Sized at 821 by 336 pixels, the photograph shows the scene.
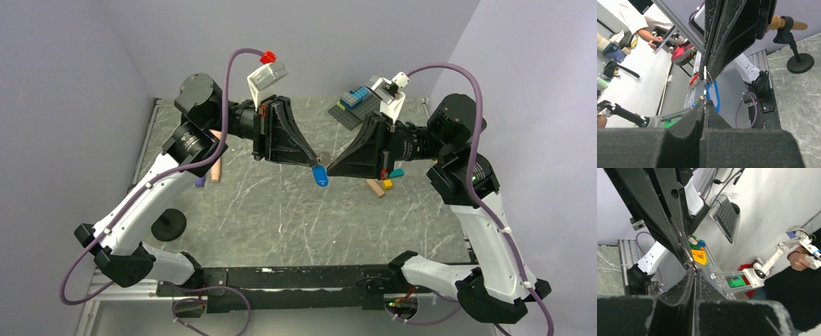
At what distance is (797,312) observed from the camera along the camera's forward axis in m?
0.90

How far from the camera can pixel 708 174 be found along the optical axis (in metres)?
0.67

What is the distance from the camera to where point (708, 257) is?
3.436 ft

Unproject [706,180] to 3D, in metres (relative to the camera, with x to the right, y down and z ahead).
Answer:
(-0.009, -0.324, 0.685)

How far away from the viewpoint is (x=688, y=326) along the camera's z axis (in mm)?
67

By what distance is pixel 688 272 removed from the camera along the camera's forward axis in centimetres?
12.7

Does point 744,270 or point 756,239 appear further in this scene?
point 756,239

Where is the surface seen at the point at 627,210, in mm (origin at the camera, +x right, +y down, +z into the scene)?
(-365, -186, 657)

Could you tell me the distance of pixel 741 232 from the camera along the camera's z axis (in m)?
1.53

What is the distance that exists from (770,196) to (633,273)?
1.22m

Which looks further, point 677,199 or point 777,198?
point 777,198

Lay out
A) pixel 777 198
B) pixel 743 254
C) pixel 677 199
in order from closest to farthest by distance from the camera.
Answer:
1. pixel 677 199
2. pixel 777 198
3. pixel 743 254

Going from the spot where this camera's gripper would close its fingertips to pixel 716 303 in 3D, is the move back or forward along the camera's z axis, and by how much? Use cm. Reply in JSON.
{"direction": "back", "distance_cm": 11.6}

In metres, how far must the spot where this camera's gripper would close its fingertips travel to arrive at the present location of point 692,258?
0.02

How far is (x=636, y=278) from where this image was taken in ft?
1.75

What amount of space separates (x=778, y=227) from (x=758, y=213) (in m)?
0.56

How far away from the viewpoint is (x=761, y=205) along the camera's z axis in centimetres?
133.1

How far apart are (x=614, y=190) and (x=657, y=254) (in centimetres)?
31.7

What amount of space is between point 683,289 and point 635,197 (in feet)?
0.34

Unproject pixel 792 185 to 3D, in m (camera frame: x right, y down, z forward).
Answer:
(0.699, -0.558, 1.292)

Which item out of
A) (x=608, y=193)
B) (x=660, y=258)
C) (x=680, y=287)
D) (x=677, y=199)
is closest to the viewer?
(x=680, y=287)

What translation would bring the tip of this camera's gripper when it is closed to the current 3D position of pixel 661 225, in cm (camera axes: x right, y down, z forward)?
(-3.6, -4.5, 0.4)

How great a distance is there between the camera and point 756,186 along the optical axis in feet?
3.69

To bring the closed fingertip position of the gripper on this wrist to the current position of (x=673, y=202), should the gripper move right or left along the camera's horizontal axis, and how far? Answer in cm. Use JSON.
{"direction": "left", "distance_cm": 2.4}

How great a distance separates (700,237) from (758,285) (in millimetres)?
599
